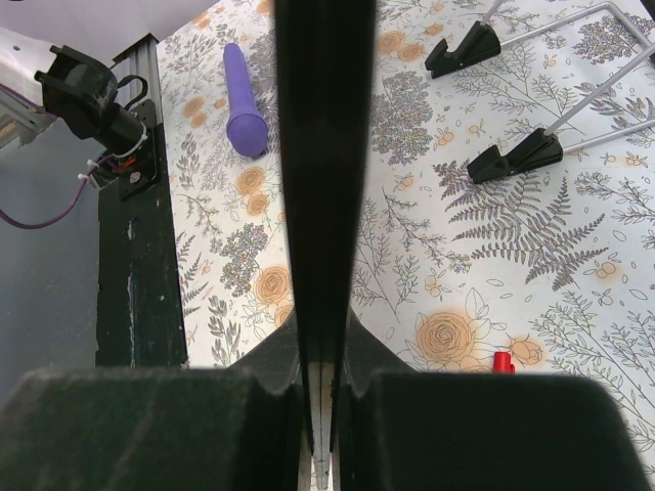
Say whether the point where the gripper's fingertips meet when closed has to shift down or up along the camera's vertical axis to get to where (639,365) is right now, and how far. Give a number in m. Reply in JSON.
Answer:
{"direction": "down", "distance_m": 0.054}

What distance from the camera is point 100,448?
30mm

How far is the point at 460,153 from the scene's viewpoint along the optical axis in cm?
37.3

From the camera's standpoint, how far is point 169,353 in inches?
16.18

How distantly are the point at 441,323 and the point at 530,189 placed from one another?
0.14 metres

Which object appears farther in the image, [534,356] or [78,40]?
[78,40]

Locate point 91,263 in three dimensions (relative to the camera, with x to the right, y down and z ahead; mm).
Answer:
(-317, 18, 536)

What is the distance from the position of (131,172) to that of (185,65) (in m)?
0.22

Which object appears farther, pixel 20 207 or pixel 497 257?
pixel 20 207

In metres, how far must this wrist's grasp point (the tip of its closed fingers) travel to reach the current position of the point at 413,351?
0.18

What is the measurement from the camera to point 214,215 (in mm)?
474

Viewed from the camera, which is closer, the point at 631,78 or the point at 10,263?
the point at 631,78

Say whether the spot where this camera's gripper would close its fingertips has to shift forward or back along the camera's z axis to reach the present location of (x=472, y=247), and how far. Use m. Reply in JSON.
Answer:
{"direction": "forward", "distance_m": 0.180}

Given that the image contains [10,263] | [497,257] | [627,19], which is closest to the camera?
[497,257]

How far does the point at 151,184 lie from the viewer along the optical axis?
55.6 centimetres

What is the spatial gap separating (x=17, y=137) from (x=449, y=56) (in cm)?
89.5

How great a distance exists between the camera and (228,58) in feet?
1.83

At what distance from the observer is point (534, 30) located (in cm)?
40.0

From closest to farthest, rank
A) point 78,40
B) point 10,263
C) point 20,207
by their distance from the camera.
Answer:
1. point 10,263
2. point 20,207
3. point 78,40

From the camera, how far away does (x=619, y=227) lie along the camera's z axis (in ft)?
0.95

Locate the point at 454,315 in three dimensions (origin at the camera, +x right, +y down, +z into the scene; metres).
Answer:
(0.098, 0.051, 0.310)

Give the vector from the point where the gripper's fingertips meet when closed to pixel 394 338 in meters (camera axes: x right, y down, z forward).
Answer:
(0.055, 0.051, 0.172)

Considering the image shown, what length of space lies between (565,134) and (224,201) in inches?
14.01

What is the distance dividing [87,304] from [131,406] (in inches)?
21.72

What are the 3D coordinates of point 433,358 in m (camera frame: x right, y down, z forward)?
(0.080, 0.082, 0.303)

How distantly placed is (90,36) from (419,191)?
750 millimetres

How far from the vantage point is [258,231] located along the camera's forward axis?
0.43m
